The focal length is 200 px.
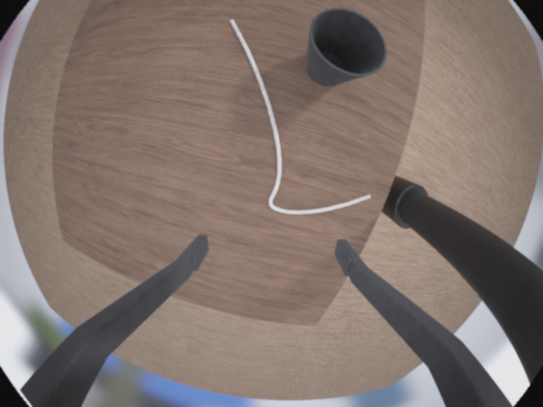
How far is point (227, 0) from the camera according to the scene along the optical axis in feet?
0.651

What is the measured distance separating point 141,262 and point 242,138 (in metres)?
0.353

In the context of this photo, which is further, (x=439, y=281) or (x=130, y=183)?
(x=439, y=281)

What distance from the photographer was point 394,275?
1.377m

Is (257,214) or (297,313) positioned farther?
(297,313)

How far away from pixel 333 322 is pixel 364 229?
1.674 metres

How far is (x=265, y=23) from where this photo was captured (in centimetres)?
21.9

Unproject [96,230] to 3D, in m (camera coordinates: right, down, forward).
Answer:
(-0.427, 0.065, 0.341)

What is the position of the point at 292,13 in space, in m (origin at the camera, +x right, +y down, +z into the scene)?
(0.034, -0.310, 0.211)

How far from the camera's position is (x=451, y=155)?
1.033 metres

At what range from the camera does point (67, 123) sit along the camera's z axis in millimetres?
252

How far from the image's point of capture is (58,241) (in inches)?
51.47

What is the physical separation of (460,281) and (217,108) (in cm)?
299.1

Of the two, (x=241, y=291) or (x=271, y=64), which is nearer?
(x=271, y=64)

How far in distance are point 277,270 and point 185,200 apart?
0.701 ft

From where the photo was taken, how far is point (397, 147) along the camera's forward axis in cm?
28.6

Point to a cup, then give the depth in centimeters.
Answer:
(343, 47), 20.7 centimeters

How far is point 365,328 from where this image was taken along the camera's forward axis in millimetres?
1629
